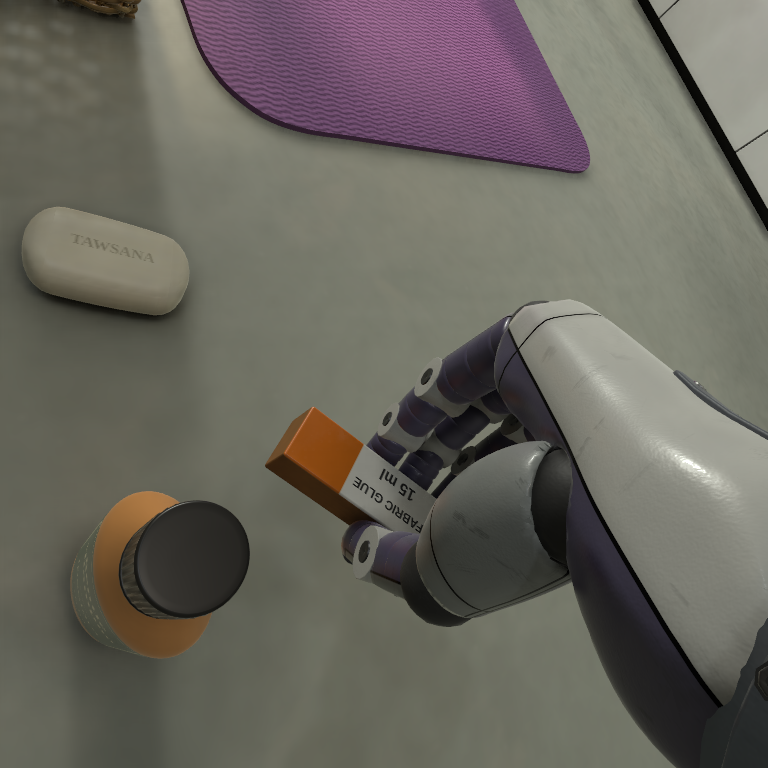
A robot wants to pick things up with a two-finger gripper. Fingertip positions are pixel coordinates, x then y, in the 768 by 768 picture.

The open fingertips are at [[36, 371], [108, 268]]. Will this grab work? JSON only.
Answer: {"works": false, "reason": "finger_hits_object"}

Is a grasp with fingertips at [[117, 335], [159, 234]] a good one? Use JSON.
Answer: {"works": true}

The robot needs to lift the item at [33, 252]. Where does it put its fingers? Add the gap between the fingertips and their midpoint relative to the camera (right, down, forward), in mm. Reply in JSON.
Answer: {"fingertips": [[100, 331], [118, 219]], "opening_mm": 81, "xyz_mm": [-167, -68, 313]}

